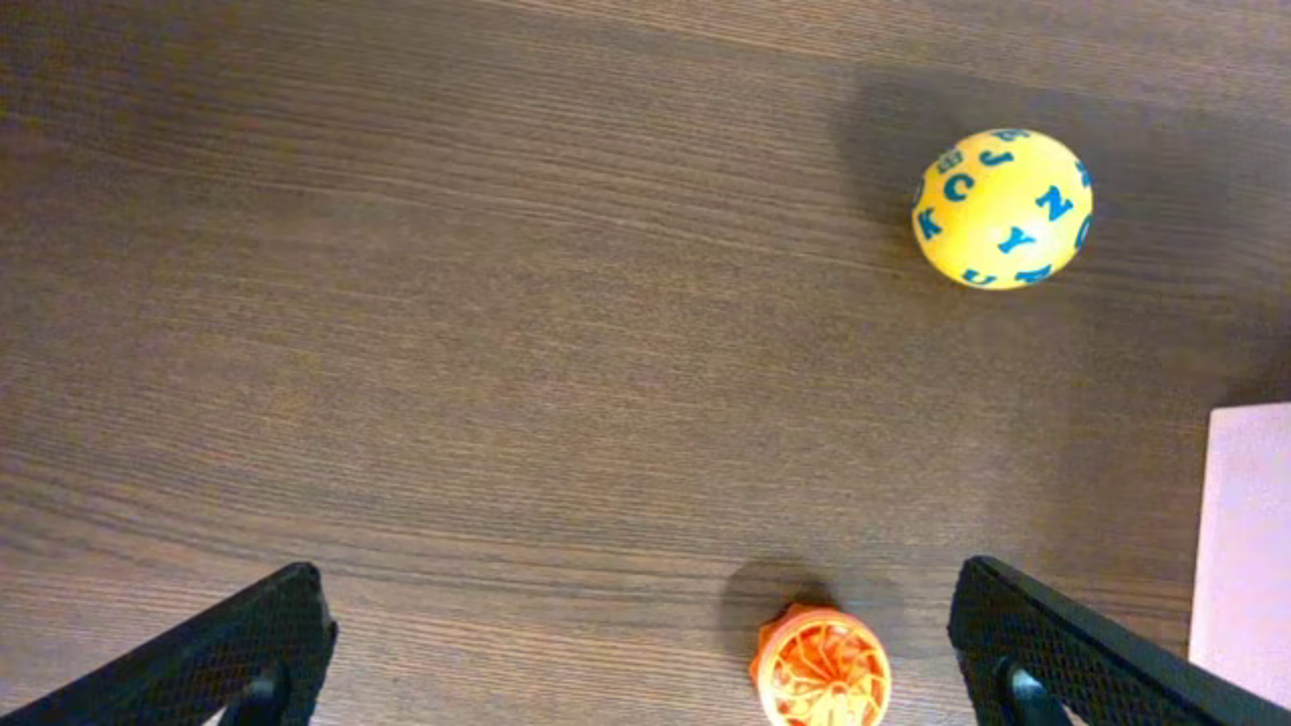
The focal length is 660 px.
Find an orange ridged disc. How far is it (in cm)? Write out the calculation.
Location: (822, 668)
Edge pixels: (751, 664), (888, 664)
Apparent size = 888 - 751 = 137 px
Actual size ≈ 5.2 cm
Distance = focal length × actual size / apparent size = 660 × 5.2 / 137 = 25.1 cm
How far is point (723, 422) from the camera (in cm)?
28.9
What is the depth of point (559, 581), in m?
0.276
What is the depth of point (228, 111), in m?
0.299
